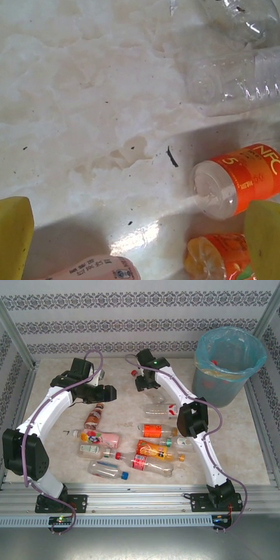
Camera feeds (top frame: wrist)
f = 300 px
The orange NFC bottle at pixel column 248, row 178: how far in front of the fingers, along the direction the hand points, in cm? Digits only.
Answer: 15.2
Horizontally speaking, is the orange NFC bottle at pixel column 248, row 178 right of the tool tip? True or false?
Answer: True
